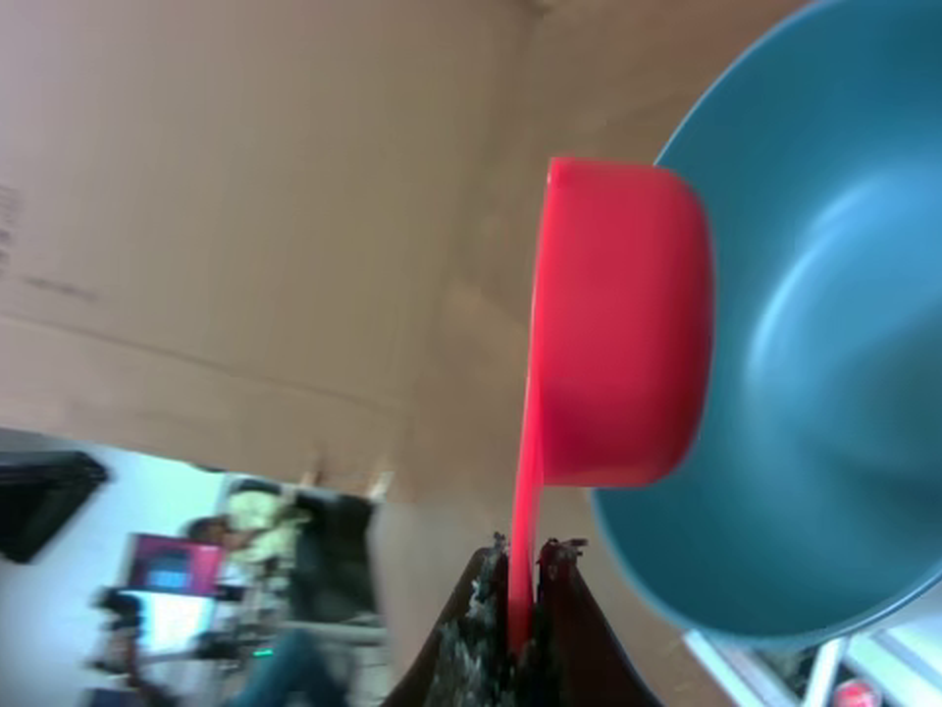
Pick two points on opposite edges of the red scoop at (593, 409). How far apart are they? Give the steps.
True span ≈ 2.7 cm
Endpoints: (527, 404), (699, 419)
Span in pixels = sqrt((699 - 527)^2 + (419 - 404)^2) = 173 px
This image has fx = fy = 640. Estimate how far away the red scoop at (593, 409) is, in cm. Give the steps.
Distance from the camera = focal length * true span / span in pixels = 640 * 2.7 / 173 = 10.0 cm
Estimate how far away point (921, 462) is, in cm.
18.7
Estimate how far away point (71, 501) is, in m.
0.253
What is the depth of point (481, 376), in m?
0.670
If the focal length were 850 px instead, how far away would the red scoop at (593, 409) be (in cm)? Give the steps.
Distance from the camera = focal length * true span / span in pixels = 850 * 2.7 / 173 = 13.3 cm
